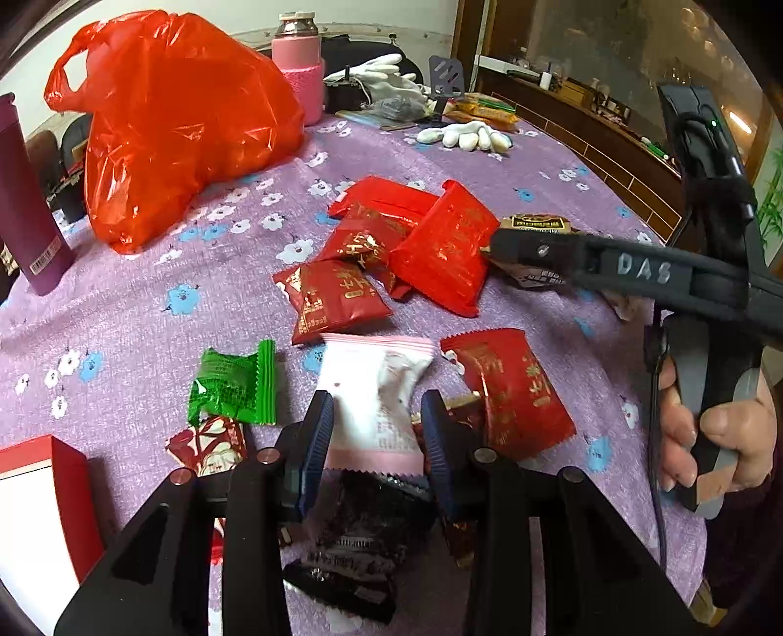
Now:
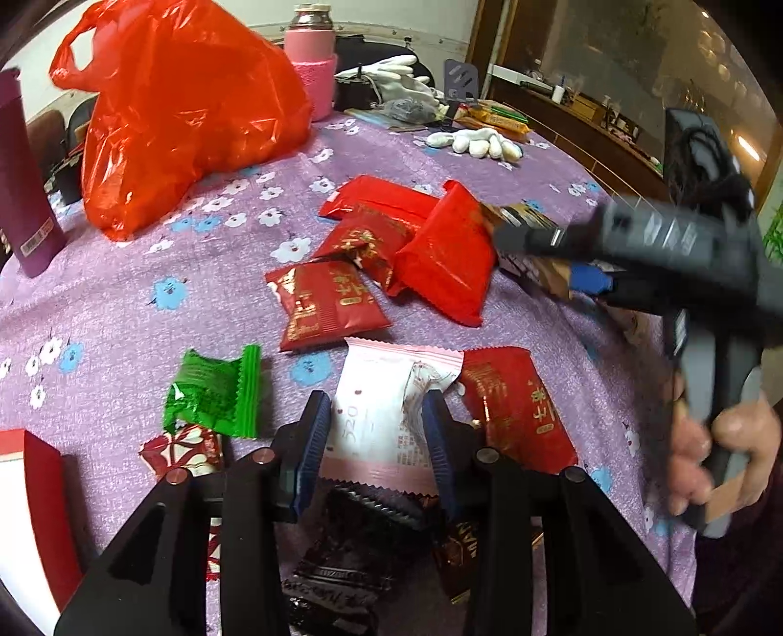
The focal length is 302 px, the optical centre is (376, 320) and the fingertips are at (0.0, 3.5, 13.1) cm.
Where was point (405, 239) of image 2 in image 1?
[403, 238]
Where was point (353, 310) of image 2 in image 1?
[357, 302]
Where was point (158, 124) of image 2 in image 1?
[157, 140]
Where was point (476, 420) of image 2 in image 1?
[476, 392]
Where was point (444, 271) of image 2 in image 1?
[441, 265]
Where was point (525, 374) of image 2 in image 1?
[520, 351]
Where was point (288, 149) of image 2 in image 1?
[284, 155]
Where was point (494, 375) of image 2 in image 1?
[490, 354]
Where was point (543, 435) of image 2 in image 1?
[540, 408]
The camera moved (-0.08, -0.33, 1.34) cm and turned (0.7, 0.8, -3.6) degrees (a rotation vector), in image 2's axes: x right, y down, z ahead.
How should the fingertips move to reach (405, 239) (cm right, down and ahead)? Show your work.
Same point in image 1: (403, 238)
Lens distortion: small
Without the rotation = (403, 238) rotated by (-0.7, -0.8, 3.6) degrees = (404, 244)
Disparity in y = 244 - 239 = 5 px, too small to triangulate
Estimated depth ≈ 16.7 cm
Right of the camera ≈ 1.7 cm
Down from the camera ≈ -4.6 cm
Offset = (right, down, depth) - fingertips = (1.7, -4.6, 16.7) - (0.0, 3.5, 13.1) = (1.7, -8.1, 3.6) cm
Would closing now pinch that exact spot? no
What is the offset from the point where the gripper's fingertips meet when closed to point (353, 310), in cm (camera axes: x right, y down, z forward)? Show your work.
Same point in image 1: (357, 302)
Lens distortion: small
Without the rotation = (357, 302) rotated by (-0.7, -0.8, 3.6) degrees = (354, 304)
Disparity in y = 304 - 310 = -6 px, too small to triangulate
Estimated depth ≈ 13.8 cm
Right of the camera = (x - centre x) × depth / focal length = (353 - 376) × 13.8 / 302 = -1.1 cm
Down from the camera = (y - centre y) × depth / focal length = (310 - 320) × 13.8 / 302 = -0.5 cm
Offset = (right, down, depth) - fingertips = (-1.1, -0.5, 13.8) - (0.0, 3.5, 13.1) = (-1.1, -4.0, 0.7) cm
Would closing now pinch that exact spot? no
